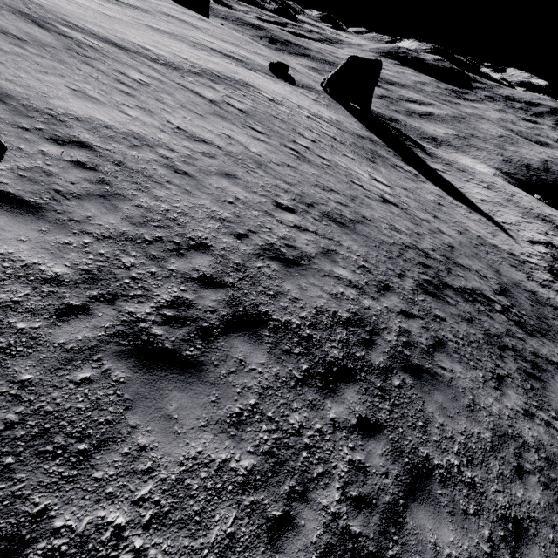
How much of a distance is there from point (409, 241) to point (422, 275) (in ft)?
8.03

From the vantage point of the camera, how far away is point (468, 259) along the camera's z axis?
48.5 feet

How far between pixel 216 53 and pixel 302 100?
11293 mm

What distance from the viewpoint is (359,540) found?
155 inches

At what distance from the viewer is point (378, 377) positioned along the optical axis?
6.14m

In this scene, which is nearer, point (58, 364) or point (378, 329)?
point (58, 364)

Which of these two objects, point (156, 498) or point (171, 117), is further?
point (171, 117)

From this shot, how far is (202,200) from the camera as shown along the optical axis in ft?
25.1

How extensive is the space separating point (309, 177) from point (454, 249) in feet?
28.6

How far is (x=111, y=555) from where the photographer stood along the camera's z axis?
285 cm

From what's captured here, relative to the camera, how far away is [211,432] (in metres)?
4.00

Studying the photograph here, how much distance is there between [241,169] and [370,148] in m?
19.2

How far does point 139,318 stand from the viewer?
4590mm

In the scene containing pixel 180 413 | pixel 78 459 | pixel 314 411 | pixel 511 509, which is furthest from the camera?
pixel 511 509

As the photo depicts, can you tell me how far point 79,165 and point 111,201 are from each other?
136 cm

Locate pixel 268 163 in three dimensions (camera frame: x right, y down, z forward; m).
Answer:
(-0.42, -4.81, 11.61)

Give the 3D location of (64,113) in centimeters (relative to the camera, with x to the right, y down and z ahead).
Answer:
(-576, -444, 750)

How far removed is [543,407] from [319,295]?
25.5 ft

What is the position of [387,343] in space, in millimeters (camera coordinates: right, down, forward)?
(2731, 1612, 7020)

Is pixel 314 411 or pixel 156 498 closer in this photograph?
pixel 156 498

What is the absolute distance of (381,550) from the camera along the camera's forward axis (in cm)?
399

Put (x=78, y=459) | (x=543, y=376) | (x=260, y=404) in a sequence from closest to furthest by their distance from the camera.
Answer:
(x=78, y=459) < (x=260, y=404) < (x=543, y=376)

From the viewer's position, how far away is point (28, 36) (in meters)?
10.1
